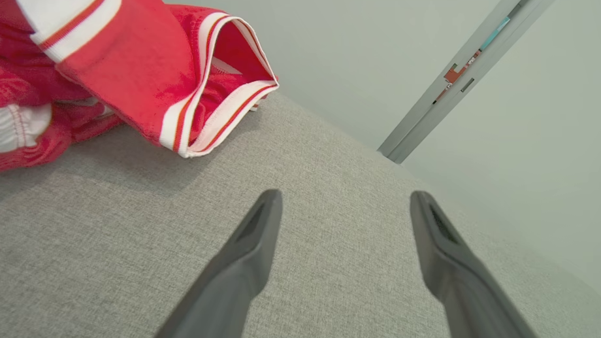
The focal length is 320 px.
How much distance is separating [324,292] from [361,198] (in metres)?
0.13

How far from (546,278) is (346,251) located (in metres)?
0.39

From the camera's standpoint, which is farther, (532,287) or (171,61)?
(532,287)

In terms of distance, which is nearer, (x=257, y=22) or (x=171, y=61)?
(x=171, y=61)

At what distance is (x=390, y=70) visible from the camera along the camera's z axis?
26.57 inches

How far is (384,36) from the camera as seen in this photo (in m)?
0.64

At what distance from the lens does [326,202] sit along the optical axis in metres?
0.30

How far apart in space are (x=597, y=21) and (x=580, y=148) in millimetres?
281

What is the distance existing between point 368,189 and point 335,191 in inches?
2.15

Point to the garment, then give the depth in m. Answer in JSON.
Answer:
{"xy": [130, 56], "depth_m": 0.200}

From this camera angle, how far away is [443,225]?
0.08m

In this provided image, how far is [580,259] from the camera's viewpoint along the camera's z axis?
84.1 cm

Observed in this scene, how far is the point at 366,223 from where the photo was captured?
30.5cm

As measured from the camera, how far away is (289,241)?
0.802ft

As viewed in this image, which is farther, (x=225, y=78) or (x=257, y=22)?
(x=257, y=22)

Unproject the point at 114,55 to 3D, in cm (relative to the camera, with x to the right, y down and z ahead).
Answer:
(-10.3, -6.3, 18.9)

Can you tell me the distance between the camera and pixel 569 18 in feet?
1.84

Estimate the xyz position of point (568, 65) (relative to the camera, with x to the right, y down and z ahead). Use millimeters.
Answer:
(547, -214, 601)
